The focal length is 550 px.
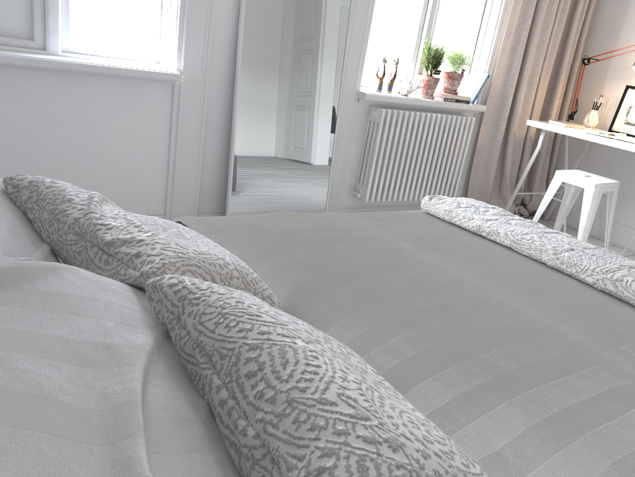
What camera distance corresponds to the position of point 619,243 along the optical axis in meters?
4.04

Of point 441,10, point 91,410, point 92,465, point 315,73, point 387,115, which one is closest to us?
point 92,465

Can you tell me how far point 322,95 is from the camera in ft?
10.4

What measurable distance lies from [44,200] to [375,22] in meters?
2.81

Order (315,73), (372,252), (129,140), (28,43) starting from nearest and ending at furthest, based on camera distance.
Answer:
(372,252) → (28,43) → (129,140) → (315,73)

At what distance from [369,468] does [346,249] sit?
2.90 ft

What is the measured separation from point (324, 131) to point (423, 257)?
1970 mm

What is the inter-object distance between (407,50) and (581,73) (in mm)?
1556

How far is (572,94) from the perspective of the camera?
4283 millimetres

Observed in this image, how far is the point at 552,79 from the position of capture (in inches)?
162

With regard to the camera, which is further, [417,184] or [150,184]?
[417,184]

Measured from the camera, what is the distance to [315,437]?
1.66 ft

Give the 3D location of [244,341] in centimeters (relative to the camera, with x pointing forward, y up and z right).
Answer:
(63, -12, -8)

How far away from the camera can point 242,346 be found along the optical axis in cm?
62

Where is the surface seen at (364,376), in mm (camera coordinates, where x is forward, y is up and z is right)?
(680, -172, 58)

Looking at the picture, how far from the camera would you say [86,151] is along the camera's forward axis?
2.66 metres

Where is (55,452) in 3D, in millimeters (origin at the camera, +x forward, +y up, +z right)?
(486, -190, -232)

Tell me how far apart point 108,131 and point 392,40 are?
1863 millimetres

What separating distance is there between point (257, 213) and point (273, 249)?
1.86 m

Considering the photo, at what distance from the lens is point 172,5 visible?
2672mm

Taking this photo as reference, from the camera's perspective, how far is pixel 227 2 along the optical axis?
9.05ft

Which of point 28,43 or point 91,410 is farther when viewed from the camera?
point 28,43

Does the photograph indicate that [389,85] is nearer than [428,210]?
No
